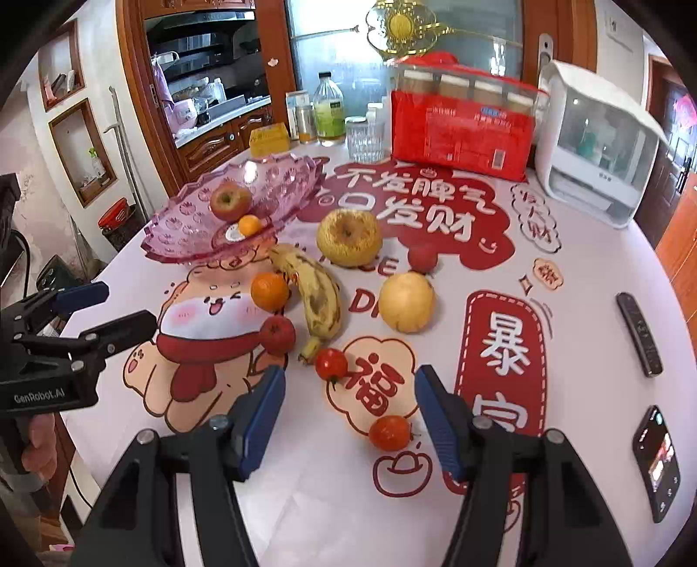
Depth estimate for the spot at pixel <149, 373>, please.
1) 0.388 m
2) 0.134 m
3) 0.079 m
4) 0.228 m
4
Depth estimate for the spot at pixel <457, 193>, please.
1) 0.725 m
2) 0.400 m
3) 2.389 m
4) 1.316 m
2
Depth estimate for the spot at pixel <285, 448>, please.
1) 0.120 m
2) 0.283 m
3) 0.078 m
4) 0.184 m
4
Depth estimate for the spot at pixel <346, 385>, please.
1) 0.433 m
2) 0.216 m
2
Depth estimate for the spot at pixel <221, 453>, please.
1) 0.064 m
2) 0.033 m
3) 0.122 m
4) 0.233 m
1
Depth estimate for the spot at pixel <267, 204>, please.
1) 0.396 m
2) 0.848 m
1
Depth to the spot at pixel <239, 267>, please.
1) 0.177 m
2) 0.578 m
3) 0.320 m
3
